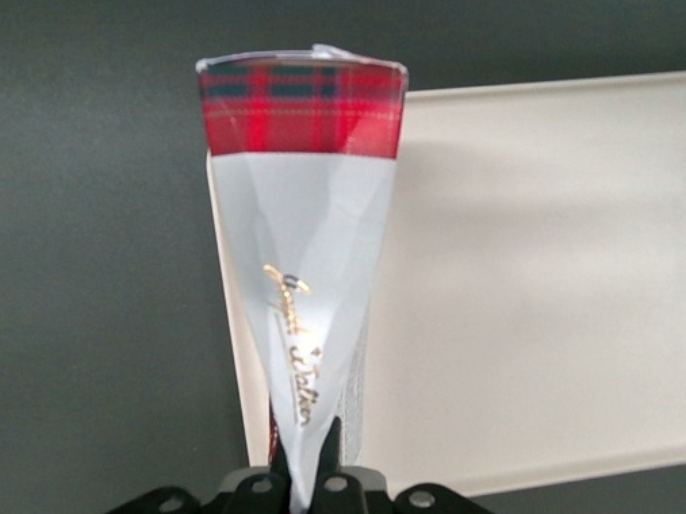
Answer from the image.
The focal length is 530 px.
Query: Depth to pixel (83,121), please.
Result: Approx. 11.3in.
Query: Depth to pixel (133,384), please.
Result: Approx. 12.6in.
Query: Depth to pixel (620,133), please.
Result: Approx. 12.6in.
